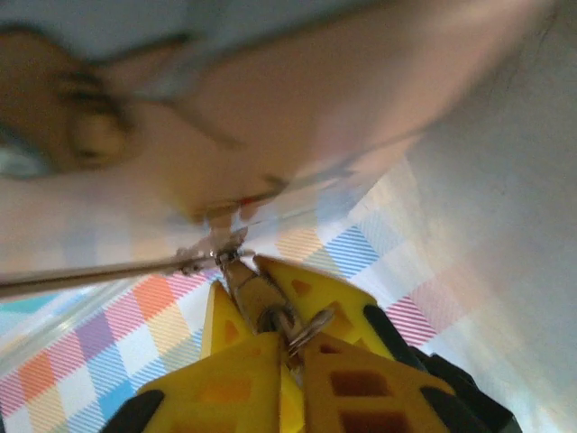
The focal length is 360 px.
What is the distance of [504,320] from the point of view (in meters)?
0.236

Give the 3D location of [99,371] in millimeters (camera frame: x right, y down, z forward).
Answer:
(-426, 354, 810)

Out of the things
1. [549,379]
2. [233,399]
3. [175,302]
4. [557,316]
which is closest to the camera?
[233,399]

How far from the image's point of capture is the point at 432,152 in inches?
6.97

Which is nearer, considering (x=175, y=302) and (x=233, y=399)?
(x=233, y=399)

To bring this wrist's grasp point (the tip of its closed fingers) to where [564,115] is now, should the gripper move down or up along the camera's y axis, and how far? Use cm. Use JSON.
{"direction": "up", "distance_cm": 6.2}

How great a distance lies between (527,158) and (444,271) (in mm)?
200

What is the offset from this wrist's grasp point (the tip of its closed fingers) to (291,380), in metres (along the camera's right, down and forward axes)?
(0.000, 0.006, -0.003)

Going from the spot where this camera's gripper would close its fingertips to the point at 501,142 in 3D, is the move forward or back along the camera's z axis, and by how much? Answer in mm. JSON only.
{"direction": "forward", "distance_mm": 28}

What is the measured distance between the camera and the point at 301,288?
0.347ft

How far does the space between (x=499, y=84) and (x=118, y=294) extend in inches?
35.65

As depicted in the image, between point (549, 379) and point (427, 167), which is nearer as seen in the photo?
point (427, 167)

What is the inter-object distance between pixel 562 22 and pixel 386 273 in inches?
25.99

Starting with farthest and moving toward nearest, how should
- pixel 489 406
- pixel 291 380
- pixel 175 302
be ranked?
pixel 175 302 → pixel 489 406 → pixel 291 380

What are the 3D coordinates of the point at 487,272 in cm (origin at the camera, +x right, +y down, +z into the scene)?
(12.1, 3.3, 21.0)

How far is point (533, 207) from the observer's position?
0.419 feet

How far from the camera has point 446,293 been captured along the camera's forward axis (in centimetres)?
34.2

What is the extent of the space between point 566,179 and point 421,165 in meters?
0.097

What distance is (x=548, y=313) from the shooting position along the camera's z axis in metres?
0.170

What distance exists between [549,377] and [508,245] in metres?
0.127

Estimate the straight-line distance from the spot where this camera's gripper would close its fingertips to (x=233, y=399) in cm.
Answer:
2.7

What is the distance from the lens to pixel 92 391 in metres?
0.800

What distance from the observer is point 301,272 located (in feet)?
0.353

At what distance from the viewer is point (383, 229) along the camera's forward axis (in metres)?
0.433

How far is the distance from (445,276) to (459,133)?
0.637 ft

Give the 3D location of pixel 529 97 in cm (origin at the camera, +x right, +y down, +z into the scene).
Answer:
(6.8, -3.3, 9.8)

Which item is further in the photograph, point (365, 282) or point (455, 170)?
point (365, 282)
